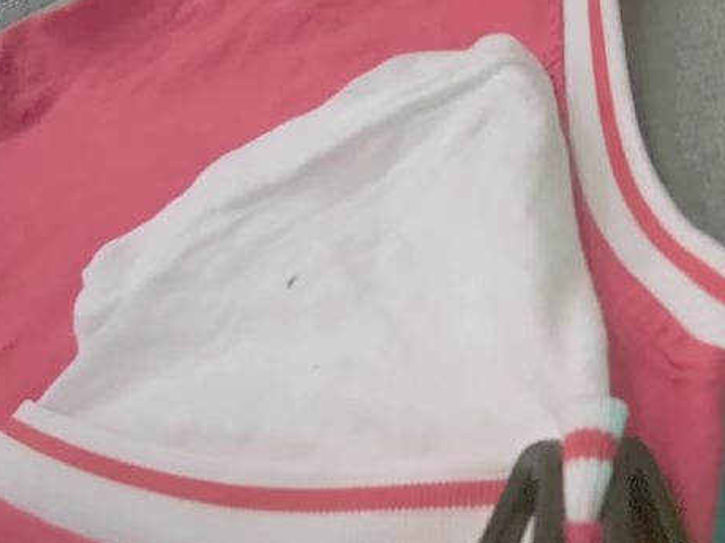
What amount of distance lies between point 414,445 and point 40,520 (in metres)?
0.089

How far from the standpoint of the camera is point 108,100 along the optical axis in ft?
0.954

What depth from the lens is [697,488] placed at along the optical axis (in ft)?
0.351

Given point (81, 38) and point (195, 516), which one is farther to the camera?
point (81, 38)

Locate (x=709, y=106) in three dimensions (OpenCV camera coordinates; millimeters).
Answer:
(76, -38, 167)

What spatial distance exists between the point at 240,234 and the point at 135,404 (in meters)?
0.043

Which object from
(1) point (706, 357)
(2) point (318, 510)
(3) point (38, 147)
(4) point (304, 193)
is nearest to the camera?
(1) point (706, 357)

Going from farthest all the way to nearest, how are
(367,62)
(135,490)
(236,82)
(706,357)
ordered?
(236,82)
(367,62)
(135,490)
(706,357)

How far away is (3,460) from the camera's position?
190 millimetres

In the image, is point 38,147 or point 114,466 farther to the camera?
point 38,147

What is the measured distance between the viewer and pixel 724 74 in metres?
0.170

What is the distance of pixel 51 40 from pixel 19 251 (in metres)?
0.097

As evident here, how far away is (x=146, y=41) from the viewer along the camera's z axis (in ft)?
0.980

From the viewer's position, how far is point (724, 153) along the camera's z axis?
15.8 centimetres

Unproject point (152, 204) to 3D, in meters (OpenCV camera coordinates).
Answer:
(-0.054, -0.017, 0.237)

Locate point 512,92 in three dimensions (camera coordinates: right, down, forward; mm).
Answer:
(31, -37, 167)

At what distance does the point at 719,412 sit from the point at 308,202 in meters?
0.105

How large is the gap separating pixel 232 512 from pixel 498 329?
60mm

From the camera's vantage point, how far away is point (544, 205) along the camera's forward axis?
14.2 centimetres

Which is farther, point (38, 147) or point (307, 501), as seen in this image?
point (38, 147)

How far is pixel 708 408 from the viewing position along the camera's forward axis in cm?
11.2

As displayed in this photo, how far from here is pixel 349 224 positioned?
6.91 inches
